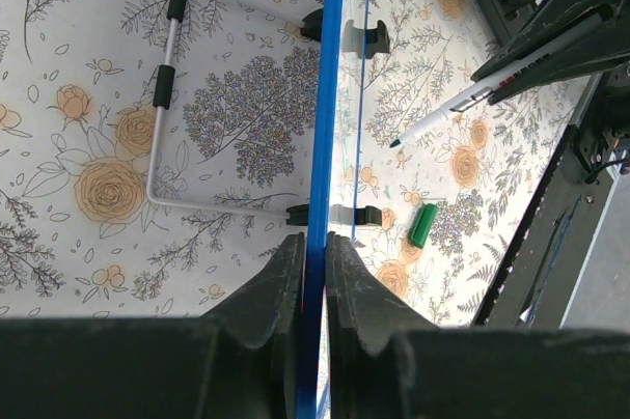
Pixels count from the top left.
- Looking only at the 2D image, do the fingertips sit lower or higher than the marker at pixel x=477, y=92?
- The fingertips are lower in the 2D image.
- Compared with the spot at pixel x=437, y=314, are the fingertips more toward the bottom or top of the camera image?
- The fingertips are closer to the top edge than the spot at pixel x=437, y=314.
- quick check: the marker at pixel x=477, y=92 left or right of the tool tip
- Right, no doubt.
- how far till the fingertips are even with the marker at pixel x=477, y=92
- About 4.6 inches.
